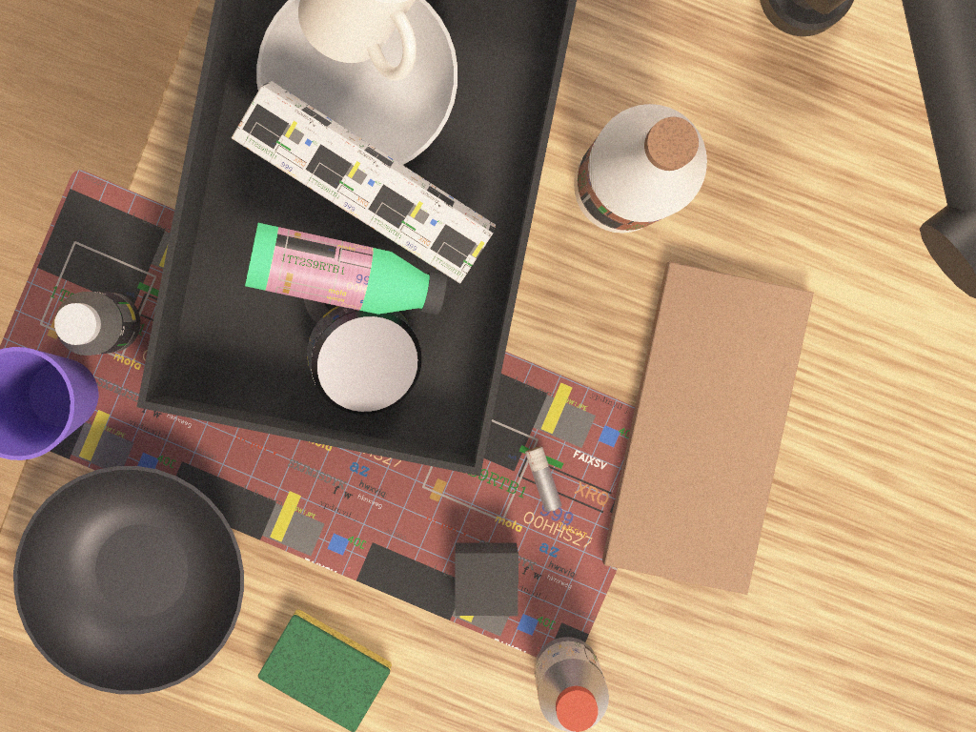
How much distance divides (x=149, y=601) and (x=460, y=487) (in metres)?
0.26

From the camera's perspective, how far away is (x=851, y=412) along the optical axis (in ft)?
3.84

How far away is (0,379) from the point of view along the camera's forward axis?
109.9 cm

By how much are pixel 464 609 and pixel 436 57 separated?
0.42 meters

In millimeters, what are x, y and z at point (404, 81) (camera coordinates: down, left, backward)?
(-222, 65, -1149)

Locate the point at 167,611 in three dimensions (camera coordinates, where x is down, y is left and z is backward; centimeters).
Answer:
(19.5, 25.5, -116.7)

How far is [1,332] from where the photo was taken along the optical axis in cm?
201.1

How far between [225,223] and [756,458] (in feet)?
1.49

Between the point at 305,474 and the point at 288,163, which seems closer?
the point at 288,163

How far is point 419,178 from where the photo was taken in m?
1.10

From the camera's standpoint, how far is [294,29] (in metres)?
1.13

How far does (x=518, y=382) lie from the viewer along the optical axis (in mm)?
1166

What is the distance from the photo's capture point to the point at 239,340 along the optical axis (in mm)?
1160

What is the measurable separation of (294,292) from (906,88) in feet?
1.66

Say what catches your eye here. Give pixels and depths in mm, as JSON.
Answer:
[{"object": "battery", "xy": [543, 478], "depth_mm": 1155}, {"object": "mug", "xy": [359, 31], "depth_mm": 1048}]

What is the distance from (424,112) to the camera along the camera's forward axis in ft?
3.75

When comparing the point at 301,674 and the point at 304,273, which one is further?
the point at 301,674

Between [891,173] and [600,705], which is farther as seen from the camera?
[891,173]
